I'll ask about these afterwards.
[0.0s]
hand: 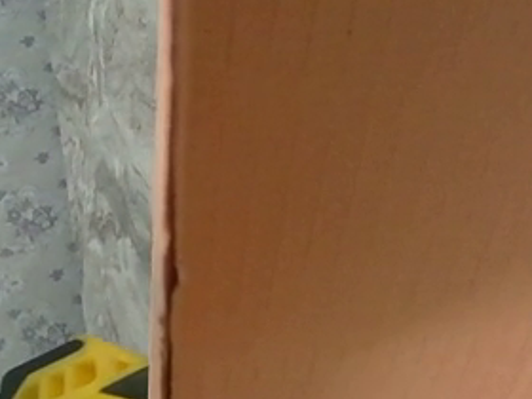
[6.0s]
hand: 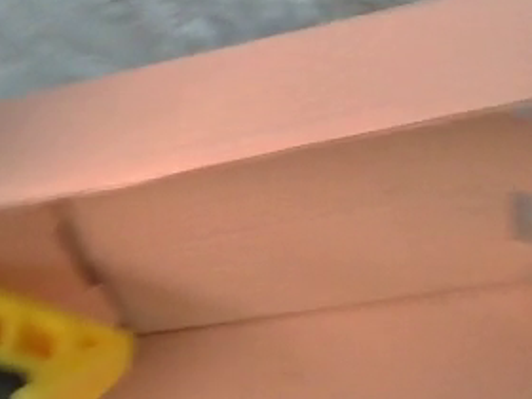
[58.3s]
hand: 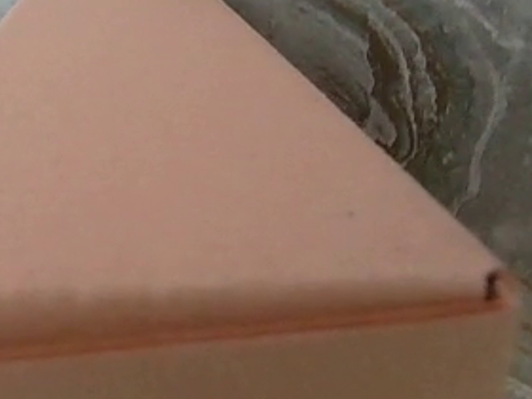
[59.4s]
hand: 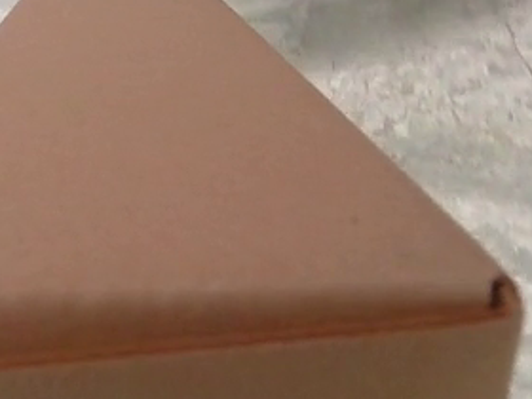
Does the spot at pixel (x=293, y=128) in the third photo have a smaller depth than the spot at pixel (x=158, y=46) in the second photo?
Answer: Yes.
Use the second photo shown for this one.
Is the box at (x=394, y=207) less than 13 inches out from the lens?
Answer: Yes.
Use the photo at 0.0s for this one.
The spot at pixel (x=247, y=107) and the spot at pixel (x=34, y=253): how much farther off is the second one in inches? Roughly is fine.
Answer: 24 inches.
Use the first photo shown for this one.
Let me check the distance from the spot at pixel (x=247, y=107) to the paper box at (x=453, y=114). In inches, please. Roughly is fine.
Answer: 1 inch.
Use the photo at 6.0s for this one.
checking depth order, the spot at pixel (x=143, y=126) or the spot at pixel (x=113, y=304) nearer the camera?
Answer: The spot at pixel (x=143, y=126).
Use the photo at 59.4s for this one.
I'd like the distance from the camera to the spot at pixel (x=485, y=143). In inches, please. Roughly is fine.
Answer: 8 inches.
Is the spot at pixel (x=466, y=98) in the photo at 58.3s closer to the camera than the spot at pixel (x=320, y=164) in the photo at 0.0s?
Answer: No.
